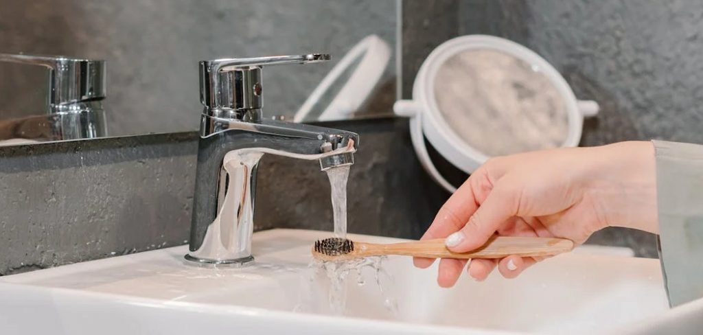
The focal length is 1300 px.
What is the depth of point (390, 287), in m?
0.99
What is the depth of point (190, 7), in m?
1.04
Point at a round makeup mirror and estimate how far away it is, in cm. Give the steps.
Pixel: (489, 104)
Endpoints: (393, 107), (594, 102)
Span in the image = √((594 - 393)² + (107 - 102)²) = 201 px
Real span ≈ 18.9 cm
Distance = focal length · real span / span in the image = 1300 · 18.9 / 201 = 122.2 cm
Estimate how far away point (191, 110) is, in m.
1.02
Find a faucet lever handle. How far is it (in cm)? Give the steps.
Pixel: (241, 80)
Endpoints: (201, 93), (329, 55)
Span in the image = √((329 - 201)² + (93 - 55)²) = 134 px
Real span ≈ 9.5 cm
Distance = focal length · real span / span in the image = 1300 · 9.5 / 134 = 92.2 cm
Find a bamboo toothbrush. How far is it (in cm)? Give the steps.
Pixel: (439, 248)
Endpoints: (312, 250), (572, 246)
Span in the image = √((572 - 312)² + (250 - 246)²) = 260 px
Real span ≈ 18.0 cm
Distance = focal length · real span / span in the image = 1300 · 18.0 / 260 = 90.0 cm
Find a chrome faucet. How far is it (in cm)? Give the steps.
Pixel: (242, 155)
Endpoints: (209, 265), (279, 56)
Span in the image = √((279 - 209)² + (265 - 56)²) = 220 px
Real span ≈ 15.8 cm
Distance = focal length · real span / span in the image = 1300 · 15.8 / 220 = 93.4 cm
